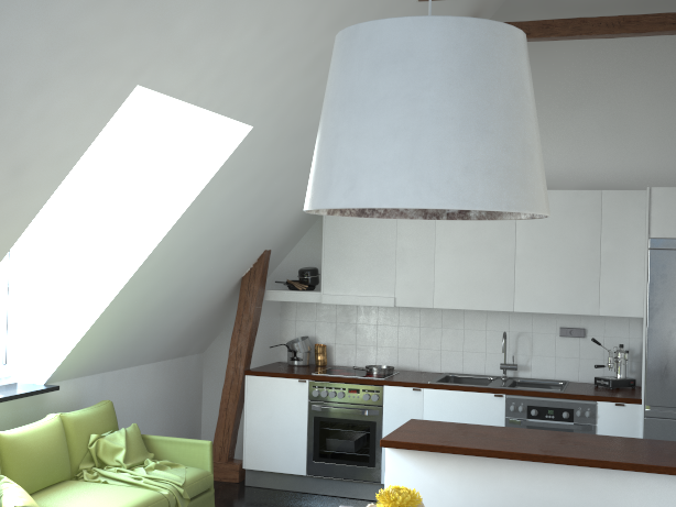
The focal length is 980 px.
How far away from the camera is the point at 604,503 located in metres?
4.65

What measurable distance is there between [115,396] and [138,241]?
1.60 m

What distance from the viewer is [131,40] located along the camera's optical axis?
4103mm

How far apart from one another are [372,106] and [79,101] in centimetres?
199

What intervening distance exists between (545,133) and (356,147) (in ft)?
17.8

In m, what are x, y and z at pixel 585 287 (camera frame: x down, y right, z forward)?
(0.25, 1.78, 7.18)

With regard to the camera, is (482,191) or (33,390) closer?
(482,191)

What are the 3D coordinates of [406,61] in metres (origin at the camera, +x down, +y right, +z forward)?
(-0.50, 0.18, 2.55)

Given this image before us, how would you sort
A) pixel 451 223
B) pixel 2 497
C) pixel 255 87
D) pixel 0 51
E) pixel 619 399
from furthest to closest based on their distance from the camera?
pixel 451 223, pixel 619 399, pixel 255 87, pixel 2 497, pixel 0 51

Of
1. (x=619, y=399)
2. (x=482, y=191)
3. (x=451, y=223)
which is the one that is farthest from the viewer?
(x=451, y=223)

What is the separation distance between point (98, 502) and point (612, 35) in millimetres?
4824

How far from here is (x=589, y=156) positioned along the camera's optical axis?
7.63 m

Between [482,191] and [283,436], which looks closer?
[482,191]

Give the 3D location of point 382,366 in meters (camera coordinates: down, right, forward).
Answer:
(0.91, 0.35, 7.86)

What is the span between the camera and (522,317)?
776cm

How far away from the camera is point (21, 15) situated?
3441 mm

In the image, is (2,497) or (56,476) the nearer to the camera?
(2,497)

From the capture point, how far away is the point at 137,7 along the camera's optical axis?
3.96 m

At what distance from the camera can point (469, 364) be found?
787cm

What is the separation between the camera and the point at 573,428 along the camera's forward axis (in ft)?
22.5

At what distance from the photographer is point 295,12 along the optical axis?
5.12m

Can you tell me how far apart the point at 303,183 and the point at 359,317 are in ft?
4.72

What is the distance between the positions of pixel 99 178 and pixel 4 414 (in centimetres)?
156
